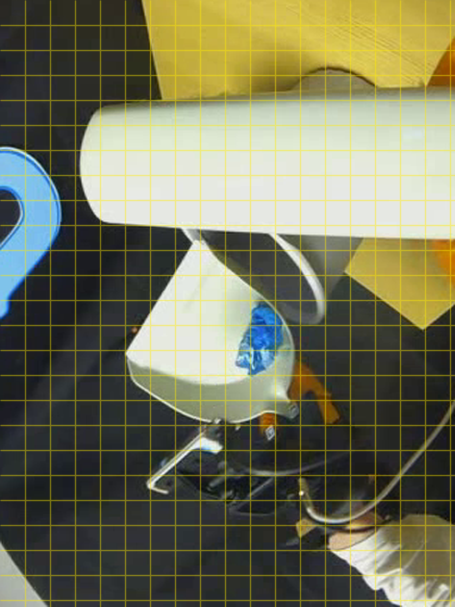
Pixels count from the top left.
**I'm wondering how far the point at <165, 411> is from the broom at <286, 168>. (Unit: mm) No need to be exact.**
around 961 millimeters

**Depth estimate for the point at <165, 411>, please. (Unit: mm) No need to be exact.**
around 995 millimeters

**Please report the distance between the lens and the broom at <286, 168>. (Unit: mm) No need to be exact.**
around 99 millimeters

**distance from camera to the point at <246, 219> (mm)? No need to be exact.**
around 112 millimeters

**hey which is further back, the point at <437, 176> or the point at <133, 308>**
the point at <133, 308>

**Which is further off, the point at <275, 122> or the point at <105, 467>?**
the point at <105, 467>

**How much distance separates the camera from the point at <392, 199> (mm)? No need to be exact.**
around 92 millimeters

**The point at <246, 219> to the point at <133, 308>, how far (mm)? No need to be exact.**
around 854 millimeters

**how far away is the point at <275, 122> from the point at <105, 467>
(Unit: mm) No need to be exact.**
around 1107 millimeters

